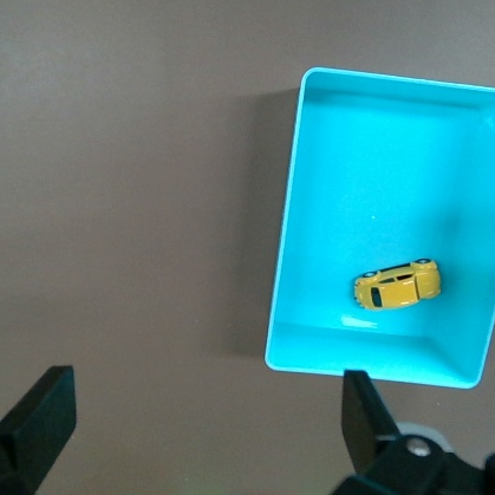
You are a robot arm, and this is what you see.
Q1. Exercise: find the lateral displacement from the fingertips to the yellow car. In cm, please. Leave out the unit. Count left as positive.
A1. -20.0

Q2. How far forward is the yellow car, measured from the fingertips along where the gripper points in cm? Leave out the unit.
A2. 37.8

